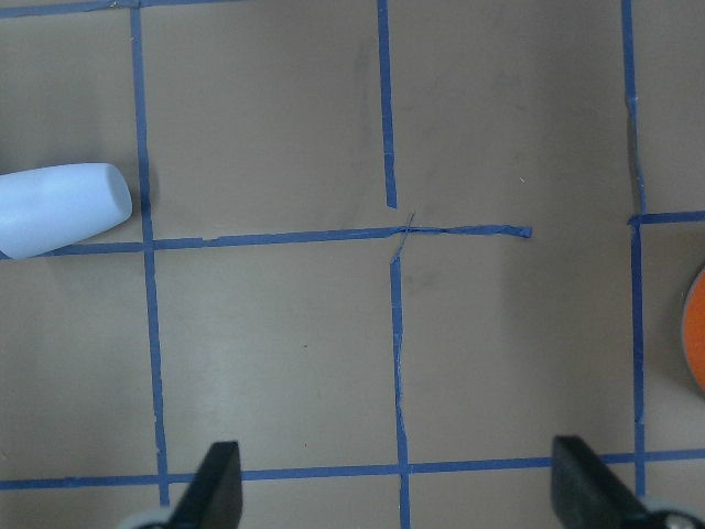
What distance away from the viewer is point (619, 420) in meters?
0.516

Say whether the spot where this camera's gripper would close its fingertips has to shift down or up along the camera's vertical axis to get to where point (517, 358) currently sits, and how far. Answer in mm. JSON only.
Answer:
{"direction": "down", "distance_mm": 35}

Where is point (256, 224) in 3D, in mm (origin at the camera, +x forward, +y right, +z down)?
(503, -96, -41)

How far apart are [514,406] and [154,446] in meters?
0.368

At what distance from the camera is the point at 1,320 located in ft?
1.685

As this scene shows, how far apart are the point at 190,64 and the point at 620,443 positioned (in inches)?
22.44

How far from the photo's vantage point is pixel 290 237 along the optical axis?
50.4cm

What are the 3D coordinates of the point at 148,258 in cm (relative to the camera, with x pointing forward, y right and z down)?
(50.7, -20.4, -0.8)

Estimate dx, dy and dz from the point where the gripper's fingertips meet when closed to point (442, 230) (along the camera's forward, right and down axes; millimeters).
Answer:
(342, 74, -92)

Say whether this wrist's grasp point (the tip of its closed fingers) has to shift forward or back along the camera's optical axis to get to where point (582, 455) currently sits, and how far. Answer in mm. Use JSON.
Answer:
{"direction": "back", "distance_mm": 29}

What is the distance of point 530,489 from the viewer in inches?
20.55

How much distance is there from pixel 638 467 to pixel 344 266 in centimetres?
36.4

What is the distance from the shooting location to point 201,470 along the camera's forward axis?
0.420 feet

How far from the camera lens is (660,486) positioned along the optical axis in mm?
521

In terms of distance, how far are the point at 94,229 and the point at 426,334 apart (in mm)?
330

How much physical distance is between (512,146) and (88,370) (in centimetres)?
47.7

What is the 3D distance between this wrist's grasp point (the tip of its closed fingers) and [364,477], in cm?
39.5

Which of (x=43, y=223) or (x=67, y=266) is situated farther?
(x=67, y=266)

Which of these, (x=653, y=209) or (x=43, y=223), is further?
(x=653, y=209)

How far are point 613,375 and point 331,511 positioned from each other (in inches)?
12.52

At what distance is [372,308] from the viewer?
0.509 meters

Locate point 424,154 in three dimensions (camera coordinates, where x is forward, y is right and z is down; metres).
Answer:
(0.497, 0.069, -0.108)

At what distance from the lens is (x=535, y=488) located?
522 mm

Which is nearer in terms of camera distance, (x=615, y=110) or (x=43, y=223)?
(x=43, y=223)

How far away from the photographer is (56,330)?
514mm
